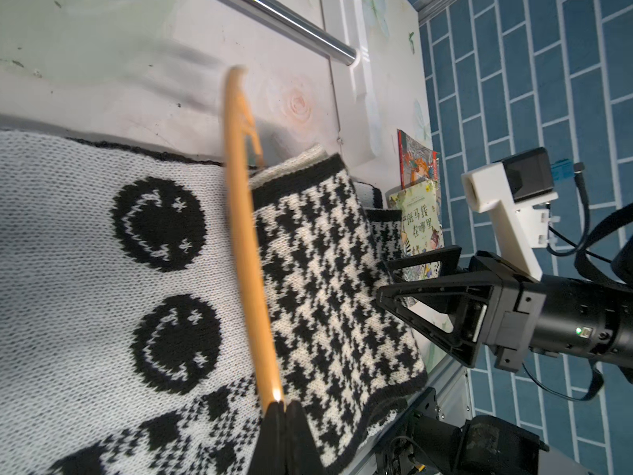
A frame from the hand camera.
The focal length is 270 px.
### How far would I have to move to get from the point at x=344, y=267 to the point at x=25, y=43 in a straight line (centimeters)?
26.2

### Which is further off, the point at x=7, y=75 or the point at x=344, y=267?
point at x=344, y=267

### What depth would a depth sensor at the camera report for the point at x=167, y=315 (centimeters)?
16.1

### What's the camera's distance to the point at x=500, y=318 (centimeters)?
20.0

